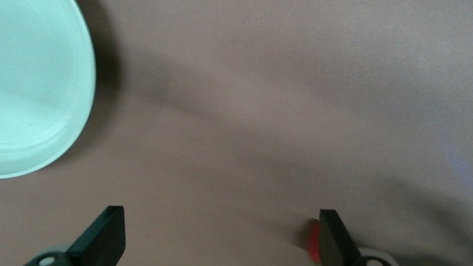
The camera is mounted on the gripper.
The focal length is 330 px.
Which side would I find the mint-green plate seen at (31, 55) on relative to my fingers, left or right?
Left.
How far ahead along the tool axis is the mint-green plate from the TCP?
About 9.9 cm.
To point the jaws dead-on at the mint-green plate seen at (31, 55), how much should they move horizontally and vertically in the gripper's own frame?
Left by 15.5 cm, then up by 9.0 cm.
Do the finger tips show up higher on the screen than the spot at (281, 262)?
Yes.
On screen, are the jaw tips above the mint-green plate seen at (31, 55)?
No.
